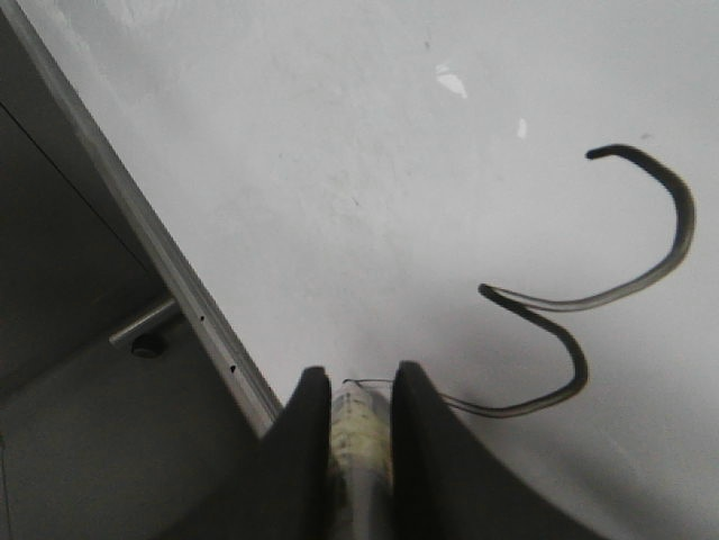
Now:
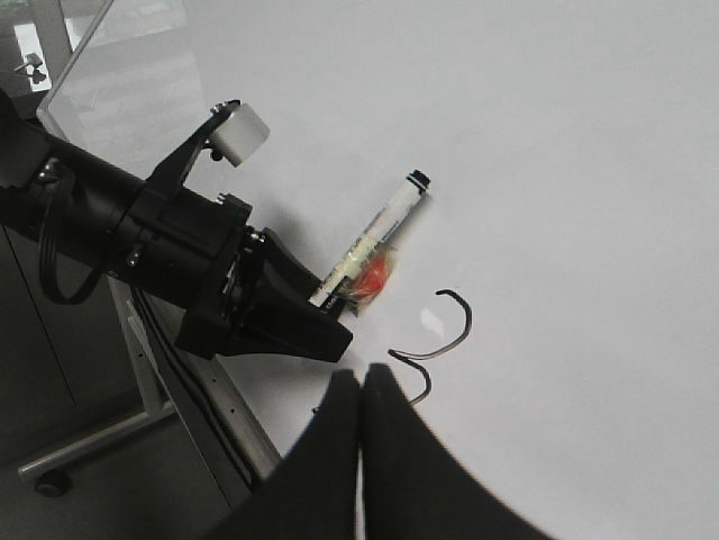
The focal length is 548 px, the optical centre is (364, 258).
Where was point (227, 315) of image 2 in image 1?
moved
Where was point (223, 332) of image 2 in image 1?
moved
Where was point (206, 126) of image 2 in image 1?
moved
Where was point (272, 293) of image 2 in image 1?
moved
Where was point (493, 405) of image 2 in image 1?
out of view
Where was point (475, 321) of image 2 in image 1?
[697, 215]
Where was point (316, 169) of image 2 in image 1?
out of view
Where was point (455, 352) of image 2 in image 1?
[641, 288]
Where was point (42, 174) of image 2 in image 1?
moved
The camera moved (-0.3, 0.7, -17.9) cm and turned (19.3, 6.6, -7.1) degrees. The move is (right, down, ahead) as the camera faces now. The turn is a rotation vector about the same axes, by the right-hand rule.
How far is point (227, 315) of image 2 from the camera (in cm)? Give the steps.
In image 1: it moved, so can't triangulate
Depth ≈ 29.0 cm
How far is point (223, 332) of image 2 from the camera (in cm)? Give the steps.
In image 1: it moved, so can't triangulate
Depth ≈ 28.6 cm
